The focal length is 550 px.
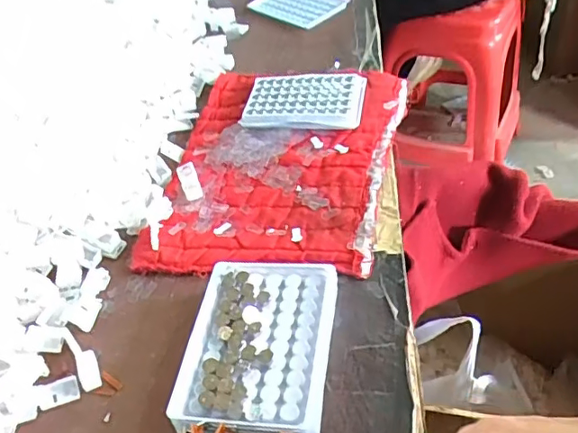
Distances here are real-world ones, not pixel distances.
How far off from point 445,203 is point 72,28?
57.3 centimetres

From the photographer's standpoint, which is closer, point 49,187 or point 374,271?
point 374,271

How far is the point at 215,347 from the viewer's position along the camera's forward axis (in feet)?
1.283

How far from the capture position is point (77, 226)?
52.0 centimetres

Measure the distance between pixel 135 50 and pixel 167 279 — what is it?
15.92 inches

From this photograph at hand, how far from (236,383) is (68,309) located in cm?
18.0

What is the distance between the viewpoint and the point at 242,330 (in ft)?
1.294

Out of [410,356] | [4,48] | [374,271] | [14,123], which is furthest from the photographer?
[4,48]

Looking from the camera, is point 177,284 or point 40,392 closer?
point 40,392

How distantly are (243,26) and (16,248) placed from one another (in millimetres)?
478

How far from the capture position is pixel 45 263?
1.630 feet

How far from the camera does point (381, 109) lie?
24.04 inches

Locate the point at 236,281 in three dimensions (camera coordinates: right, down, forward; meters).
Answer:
(-0.041, 0.050, 0.425)

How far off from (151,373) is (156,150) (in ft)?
0.850

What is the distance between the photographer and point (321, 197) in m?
0.518

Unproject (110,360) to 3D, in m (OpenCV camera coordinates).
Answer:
(-0.139, 0.112, 0.430)

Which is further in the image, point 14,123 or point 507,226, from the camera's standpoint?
point 507,226

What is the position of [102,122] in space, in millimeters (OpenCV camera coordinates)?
(-206, -104, 610)

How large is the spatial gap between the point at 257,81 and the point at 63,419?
0.430 meters

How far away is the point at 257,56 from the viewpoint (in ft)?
2.683

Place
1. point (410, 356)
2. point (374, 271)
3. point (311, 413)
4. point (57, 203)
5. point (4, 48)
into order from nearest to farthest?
point (311, 413) < point (410, 356) < point (374, 271) < point (57, 203) < point (4, 48)

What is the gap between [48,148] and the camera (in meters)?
0.552

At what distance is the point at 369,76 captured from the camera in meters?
0.653
